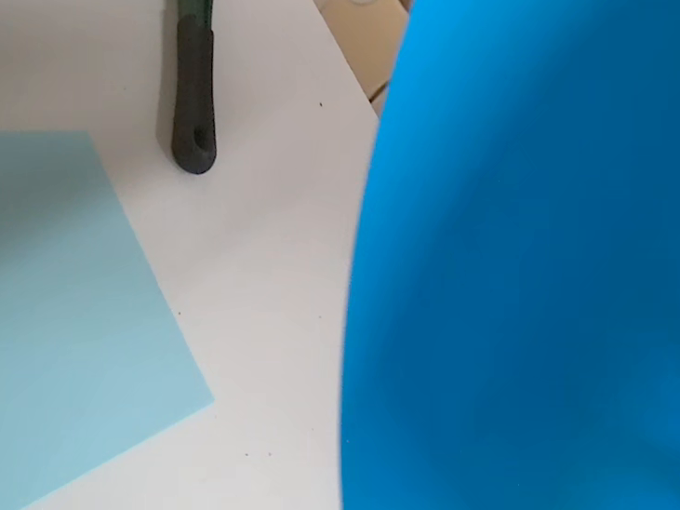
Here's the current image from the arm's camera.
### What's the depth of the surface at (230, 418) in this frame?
around 325 mm

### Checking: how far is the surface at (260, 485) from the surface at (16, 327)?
around 139 mm

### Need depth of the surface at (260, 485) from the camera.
around 321 mm

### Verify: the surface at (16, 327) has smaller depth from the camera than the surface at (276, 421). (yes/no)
yes

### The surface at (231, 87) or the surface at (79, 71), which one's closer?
the surface at (79, 71)

